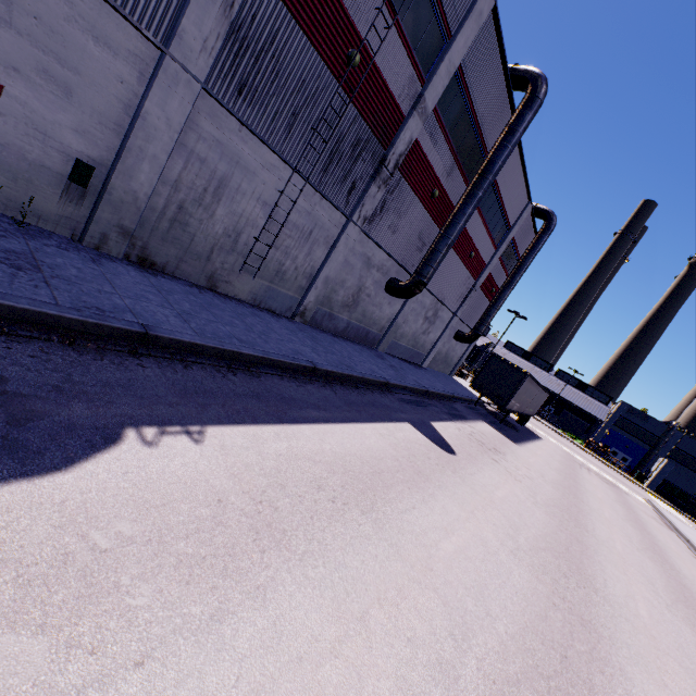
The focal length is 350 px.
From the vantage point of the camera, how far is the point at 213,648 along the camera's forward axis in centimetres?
269

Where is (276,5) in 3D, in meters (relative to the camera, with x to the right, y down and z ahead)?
(-1.85, -8.89, 9.05)

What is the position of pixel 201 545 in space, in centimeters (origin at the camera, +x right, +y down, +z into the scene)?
(-144, 194, 342)

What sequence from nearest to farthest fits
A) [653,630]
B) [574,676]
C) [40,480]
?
1. [40,480]
2. [574,676]
3. [653,630]

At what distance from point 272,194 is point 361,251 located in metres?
5.67

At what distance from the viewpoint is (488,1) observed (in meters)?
13.5

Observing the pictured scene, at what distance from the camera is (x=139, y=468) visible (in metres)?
3.84

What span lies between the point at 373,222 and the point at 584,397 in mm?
70973

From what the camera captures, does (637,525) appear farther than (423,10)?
Yes

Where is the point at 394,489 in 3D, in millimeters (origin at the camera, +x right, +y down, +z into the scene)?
(895, 2750, 6742)

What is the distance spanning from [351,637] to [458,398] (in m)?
22.1

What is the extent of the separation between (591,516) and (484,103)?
63.1 ft

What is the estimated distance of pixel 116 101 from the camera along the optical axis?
7.92 m

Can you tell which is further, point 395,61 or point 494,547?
point 395,61

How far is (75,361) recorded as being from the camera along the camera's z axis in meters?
4.89

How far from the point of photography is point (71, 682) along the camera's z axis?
83.4 inches

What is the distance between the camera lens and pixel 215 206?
10656mm

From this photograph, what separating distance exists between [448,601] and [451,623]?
1.11 feet

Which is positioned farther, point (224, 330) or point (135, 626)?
point (224, 330)

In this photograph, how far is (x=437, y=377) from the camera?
27141 millimetres

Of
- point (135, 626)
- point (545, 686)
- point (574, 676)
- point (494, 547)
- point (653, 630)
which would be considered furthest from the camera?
point (653, 630)

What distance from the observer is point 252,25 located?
8.91 metres

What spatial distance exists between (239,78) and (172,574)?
11235 mm
